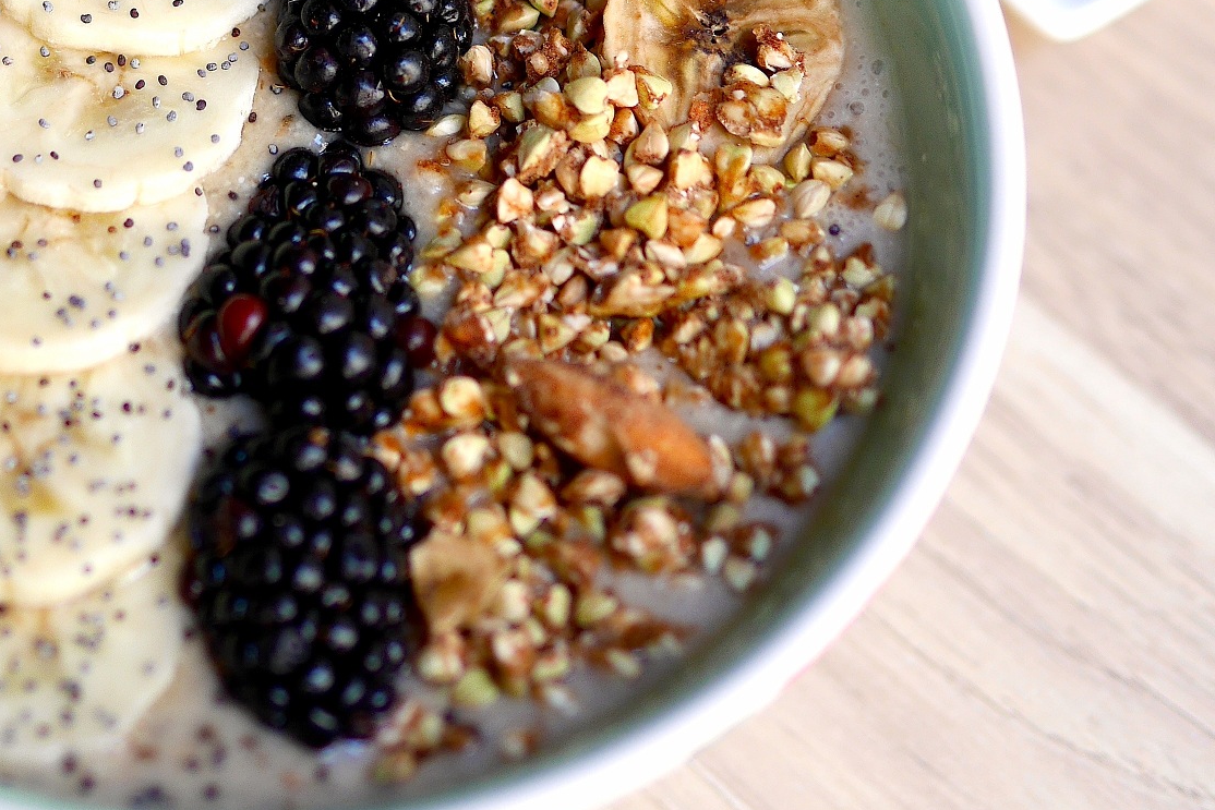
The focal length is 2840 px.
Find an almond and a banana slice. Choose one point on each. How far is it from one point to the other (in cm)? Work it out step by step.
Almond: at (615, 428), depth ≈ 25.3 cm
Banana slice: at (36, 471), depth ≈ 25.3 cm
Gap across the image ≈ 5.2 cm
Depth gap = 25.3 − 25.3 = 0.0 cm
Distance = √(gap across the image² + depth gap²) = √(5.2² + 0.0²) = 5.2 cm
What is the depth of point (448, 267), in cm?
26.2
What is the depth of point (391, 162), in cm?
27.0
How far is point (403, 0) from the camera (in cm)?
25.8
